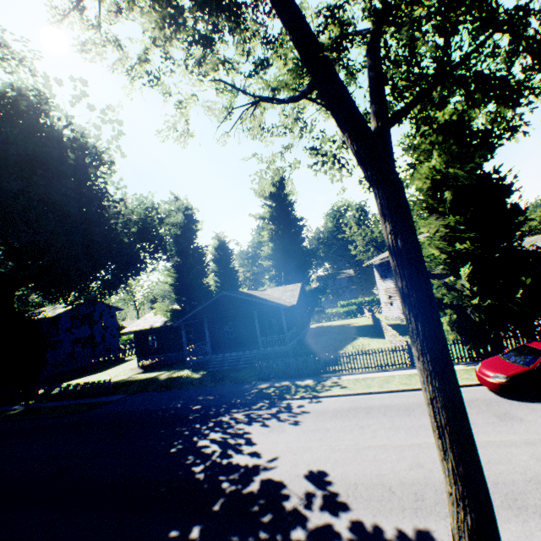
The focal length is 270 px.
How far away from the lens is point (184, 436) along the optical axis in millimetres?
11641

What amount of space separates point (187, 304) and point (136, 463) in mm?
22562

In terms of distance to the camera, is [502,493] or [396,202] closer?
[396,202]

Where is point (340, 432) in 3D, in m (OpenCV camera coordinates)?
(2.54, 5.90, 9.87)

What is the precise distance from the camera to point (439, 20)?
3430mm

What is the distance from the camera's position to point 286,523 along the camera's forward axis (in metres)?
6.28

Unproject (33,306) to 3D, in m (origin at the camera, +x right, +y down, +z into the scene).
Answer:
(-57.74, 8.75, 65.88)

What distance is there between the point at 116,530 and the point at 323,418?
747 centimetres

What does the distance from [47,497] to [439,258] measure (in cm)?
2050

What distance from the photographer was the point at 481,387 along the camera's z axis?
11.6 m

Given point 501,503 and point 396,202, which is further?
point 501,503

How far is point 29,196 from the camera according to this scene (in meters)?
22.2

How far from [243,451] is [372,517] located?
16.1 feet

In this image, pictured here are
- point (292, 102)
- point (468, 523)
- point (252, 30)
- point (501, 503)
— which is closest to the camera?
point (468, 523)

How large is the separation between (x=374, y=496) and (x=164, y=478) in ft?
21.5

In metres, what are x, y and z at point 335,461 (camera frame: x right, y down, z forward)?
(1.96, 5.82, 8.22)

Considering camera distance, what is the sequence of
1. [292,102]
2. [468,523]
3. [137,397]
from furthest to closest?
1. [137,397]
2. [292,102]
3. [468,523]

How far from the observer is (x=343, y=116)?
3877mm

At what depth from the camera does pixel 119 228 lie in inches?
1218

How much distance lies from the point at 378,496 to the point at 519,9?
9.55 metres

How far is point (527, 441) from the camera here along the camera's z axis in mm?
7672

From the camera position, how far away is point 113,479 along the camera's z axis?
9.27 m

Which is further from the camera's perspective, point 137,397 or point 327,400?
point 137,397
